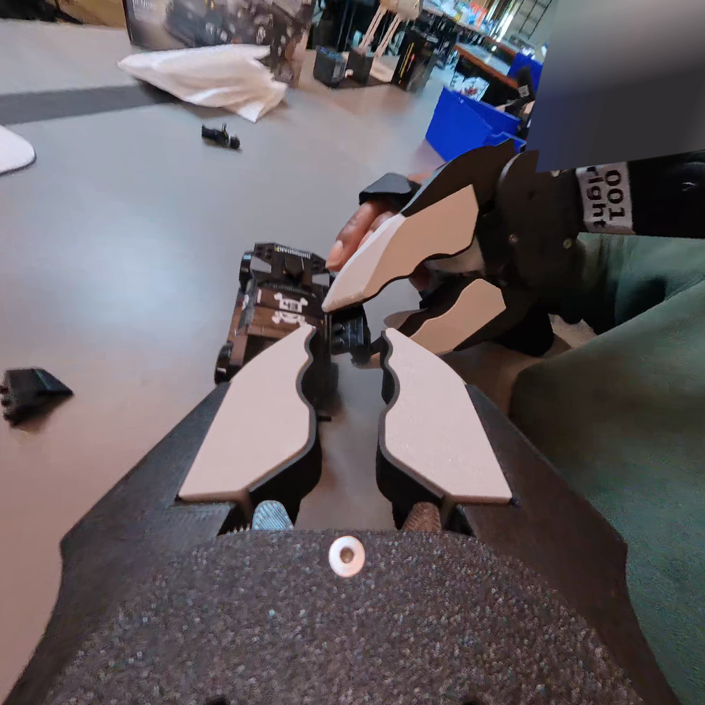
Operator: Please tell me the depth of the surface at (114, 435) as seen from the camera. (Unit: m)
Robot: 0.163 meters.
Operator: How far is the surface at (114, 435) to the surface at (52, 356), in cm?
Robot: 6.3 centimeters.
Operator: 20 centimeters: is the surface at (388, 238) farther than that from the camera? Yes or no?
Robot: No.
